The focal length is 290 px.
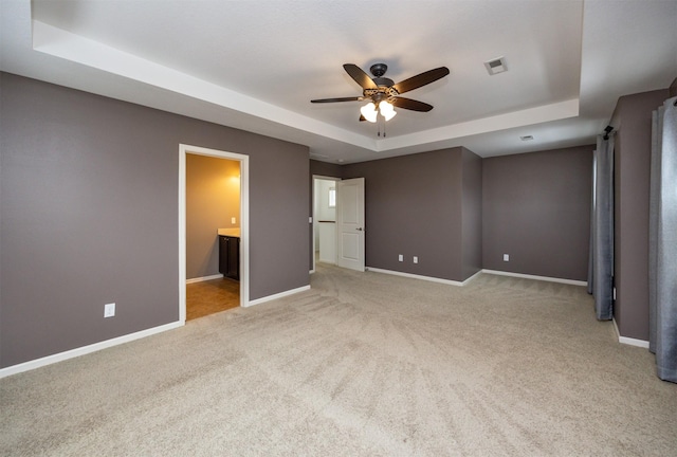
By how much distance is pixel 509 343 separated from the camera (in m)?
2.90

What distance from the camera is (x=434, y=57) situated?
2.49 m

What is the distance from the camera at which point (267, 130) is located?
3.96 m

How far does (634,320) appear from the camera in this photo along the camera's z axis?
2.84m

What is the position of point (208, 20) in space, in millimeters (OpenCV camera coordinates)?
(-902, -1447, 2014)

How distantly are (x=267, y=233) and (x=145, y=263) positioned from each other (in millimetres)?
1592

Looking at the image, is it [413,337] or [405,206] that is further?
[405,206]

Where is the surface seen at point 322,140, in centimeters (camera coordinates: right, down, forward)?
(-25, -137, 447)

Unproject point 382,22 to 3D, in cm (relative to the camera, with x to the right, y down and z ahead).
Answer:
(31, -145, 203)

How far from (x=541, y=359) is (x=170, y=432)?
294 cm

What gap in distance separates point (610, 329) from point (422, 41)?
3.60 metres

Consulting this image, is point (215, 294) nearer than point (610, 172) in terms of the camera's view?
No

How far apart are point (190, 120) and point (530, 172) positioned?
5.77 meters

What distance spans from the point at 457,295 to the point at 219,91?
4.25 meters

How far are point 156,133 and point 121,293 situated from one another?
170 cm

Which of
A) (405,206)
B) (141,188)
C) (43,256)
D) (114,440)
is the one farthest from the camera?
(405,206)

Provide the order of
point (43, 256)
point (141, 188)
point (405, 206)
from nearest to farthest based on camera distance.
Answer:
point (43, 256), point (141, 188), point (405, 206)

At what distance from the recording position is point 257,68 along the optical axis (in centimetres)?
267

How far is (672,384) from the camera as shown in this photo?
220 centimetres

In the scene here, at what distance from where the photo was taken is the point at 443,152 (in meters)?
5.18

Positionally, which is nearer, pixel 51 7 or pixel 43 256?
pixel 51 7

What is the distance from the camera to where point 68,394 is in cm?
210

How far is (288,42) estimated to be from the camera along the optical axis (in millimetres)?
2270
